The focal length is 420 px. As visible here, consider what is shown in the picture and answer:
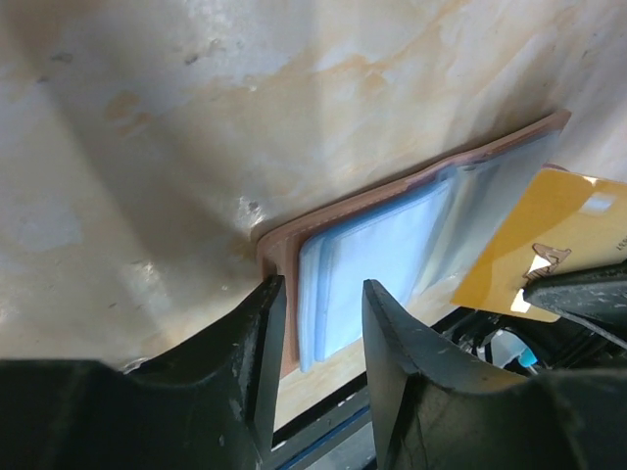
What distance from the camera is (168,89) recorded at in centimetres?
8.4

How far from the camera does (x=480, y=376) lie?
0.217 ft

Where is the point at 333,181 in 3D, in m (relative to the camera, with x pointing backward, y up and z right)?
(-0.135, 0.017, 0.006)

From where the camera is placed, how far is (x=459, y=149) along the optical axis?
0.545ft

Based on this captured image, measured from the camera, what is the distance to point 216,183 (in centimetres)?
10.8

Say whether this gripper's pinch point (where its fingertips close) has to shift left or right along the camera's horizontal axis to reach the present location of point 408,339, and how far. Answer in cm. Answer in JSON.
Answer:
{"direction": "right", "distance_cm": 1.8}

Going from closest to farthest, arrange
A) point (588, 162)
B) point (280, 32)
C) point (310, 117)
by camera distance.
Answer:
point (280, 32) → point (310, 117) → point (588, 162)

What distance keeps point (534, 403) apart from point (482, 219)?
193 mm

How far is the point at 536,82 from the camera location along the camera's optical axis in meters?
0.16

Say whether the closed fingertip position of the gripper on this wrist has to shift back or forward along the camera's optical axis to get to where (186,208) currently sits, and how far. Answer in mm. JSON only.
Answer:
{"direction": "back", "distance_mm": 41}

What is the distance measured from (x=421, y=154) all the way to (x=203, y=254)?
0.08 meters

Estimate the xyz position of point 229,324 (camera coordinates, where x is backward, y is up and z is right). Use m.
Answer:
(-0.099, -0.021, -0.019)

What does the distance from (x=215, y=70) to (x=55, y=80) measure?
0.095 ft

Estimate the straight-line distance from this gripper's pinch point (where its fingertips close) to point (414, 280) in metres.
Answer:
0.08

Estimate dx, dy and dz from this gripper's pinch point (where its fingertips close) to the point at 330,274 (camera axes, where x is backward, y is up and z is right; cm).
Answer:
(-1.1, 0.4, 0.4)

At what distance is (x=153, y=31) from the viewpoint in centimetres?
7.5

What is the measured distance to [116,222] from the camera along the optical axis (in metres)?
0.10

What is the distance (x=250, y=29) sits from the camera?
85 mm

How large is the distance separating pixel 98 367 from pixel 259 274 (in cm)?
11.2

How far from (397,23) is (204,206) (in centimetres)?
6.7

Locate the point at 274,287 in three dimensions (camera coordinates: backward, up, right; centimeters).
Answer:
(-13.1, -1.6, -1.2)

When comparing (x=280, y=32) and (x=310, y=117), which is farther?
(x=310, y=117)

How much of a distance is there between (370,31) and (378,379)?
83mm

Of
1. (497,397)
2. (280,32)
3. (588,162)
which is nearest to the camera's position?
(497,397)

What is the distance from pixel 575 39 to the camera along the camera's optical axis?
6.25 inches

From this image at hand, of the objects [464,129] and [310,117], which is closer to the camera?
[310,117]

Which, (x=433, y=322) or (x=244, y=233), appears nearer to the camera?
(x=244, y=233)
